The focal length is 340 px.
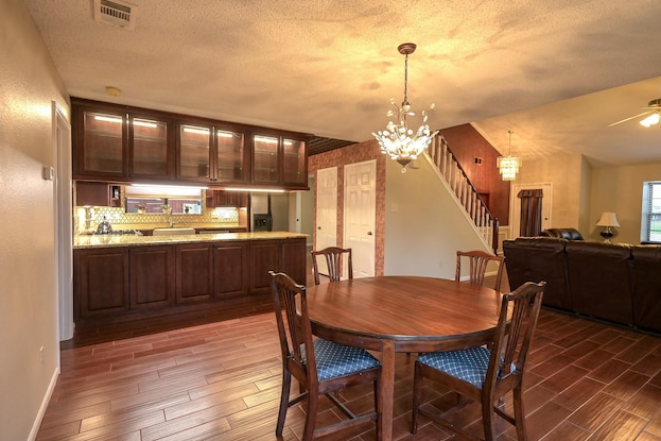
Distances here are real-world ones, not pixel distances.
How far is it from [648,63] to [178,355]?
451 cm

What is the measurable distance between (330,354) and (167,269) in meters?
2.90

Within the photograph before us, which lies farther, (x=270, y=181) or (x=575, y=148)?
(x=575, y=148)

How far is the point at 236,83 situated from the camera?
313 centimetres

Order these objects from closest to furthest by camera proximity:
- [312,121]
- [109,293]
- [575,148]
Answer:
[109,293] < [312,121] < [575,148]

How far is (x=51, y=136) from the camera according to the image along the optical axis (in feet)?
8.15

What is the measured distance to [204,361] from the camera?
2.88 m

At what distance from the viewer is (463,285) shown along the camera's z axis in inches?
106

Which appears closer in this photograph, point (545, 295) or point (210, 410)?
point (210, 410)

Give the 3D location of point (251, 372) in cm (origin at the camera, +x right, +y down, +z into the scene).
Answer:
(-62, 120, 269)

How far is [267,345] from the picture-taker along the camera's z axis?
3.21m

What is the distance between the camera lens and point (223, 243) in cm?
443

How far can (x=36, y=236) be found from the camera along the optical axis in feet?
6.89

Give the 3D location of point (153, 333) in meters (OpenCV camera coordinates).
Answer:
(-1.85, 1.17, 3.55)

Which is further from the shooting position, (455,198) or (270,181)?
(455,198)

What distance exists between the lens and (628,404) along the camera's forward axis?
7.40 ft

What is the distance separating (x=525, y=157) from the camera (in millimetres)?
8760

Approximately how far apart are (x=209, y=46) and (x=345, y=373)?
2334 millimetres

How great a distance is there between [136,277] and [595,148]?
9101mm

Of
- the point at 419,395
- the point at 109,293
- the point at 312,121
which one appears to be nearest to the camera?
the point at 419,395

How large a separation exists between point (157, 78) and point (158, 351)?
2462 millimetres

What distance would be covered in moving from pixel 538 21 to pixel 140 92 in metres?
3.49

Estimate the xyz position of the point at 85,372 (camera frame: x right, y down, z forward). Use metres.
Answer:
(-1.93, 1.19, 2.69)
